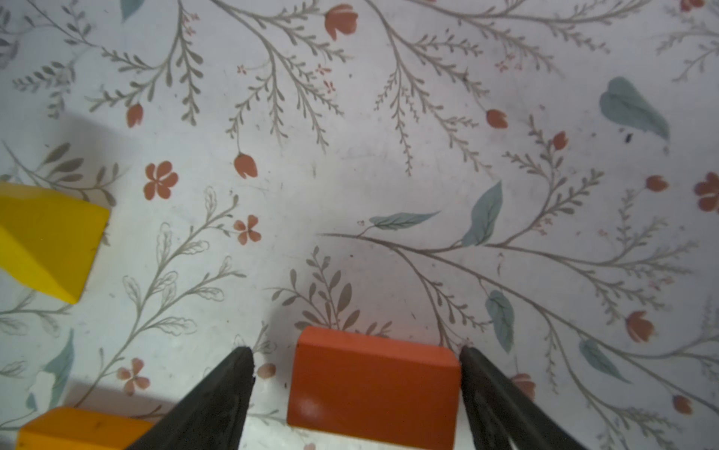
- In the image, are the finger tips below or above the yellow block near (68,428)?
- Above.
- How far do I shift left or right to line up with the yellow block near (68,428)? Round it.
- 0.11 meters to the left.
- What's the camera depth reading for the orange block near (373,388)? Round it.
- 0.09 meters.
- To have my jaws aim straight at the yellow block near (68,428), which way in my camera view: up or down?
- Down.
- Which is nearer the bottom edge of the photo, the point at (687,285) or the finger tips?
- The finger tips.
